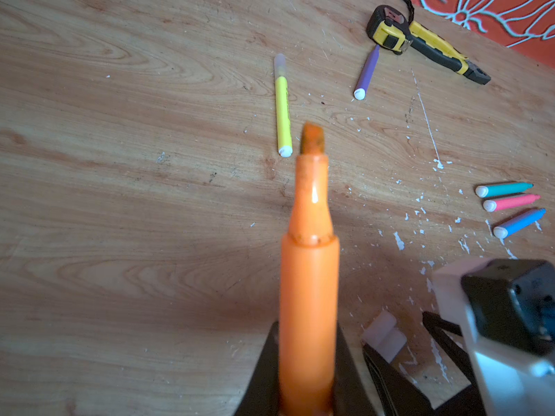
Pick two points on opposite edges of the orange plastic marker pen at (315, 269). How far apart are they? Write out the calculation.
Actual span ≈ 1.5 cm
Opposite edges: (280, 269), (338, 270)
Apparent span = sqrt((338 - 280)^2 + (270 - 269)^2) = 58 px
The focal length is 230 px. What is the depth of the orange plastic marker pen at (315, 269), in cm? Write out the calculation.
Depth = focal length * actual span / apparent span = 230 * 1.5 / 58 = 5.9 cm
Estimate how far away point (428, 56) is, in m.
0.419
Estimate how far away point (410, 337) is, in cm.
23.3
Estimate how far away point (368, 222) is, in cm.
26.6
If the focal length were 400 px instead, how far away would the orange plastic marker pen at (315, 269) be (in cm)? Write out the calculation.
Depth = focal length * actual span / apparent span = 400 * 1.5 / 58 = 10.3 cm
